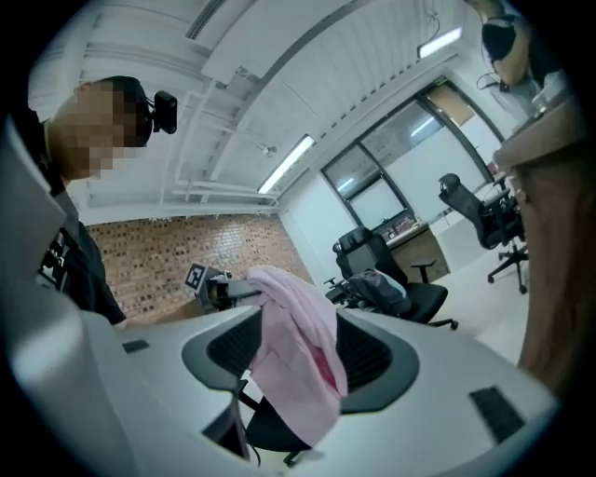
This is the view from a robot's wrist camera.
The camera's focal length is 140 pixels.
**How far is the spot at pixel column 282, row 294 from me, looking through this camera? A rough figure will do.**
0.2 m

**Could you estimate how far the spot at pixel column 338, row 167 is from the camera? A rough figure will do.**
2.7 m

**Find the real distance, not the image one, between the spot at pixel column 350, row 161 and the spot at pixel column 342, row 193. A rough figure will do.**
0.7 m

**Estimate the real-world distance between the spot at pixel column 322, row 269 and the spot at pixel column 274, row 255. A rough figure will do.**
1.0 m

**Of the spot at pixel column 182, row 217 and the spot at pixel column 322, row 269, which sits deeper in the scene?**
the spot at pixel column 322, row 269

**What is the direct line distance between the spot at pixel column 282, row 294 and the spot at pixel column 338, row 167? A rough figure will do.**
3.0 m

